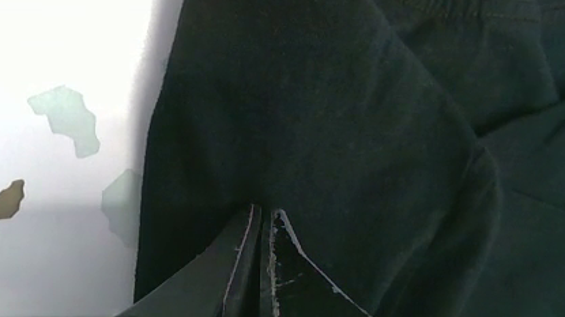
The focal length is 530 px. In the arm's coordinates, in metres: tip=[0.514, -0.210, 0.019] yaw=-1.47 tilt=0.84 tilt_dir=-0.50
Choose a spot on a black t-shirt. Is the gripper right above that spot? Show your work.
Black t-shirt: at (364, 72)
Spot straight below the gripper: (255, 213)
Gap right in the image ≈ 0.031 m
Gap up in the image ≈ 0.040 m
Image right, in the arm's axes = (cos(yaw), sin(yaw)) = (cos(-1.47), sin(-1.47)) = (0.101, -0.995)
Image up, in the arm's axes = (-sin(yaw), cos(yaw)) = (0.995, 0.101)
Move = gap right × image right + gap up × image up = 0.031 × (0.101, -0.995) + 0.040 × (0.995, 0.101) = (0.043, -0.027) m
New position = tip + move = (0.514, -0.210) + (0.043, -0.027) = (0.557, -0.237) m
Length of the move = √(0.043² + (-0.027)²) = 0.051 m
Lined up (within 0.02 m)? 0.051 ≥ 0.02, so no
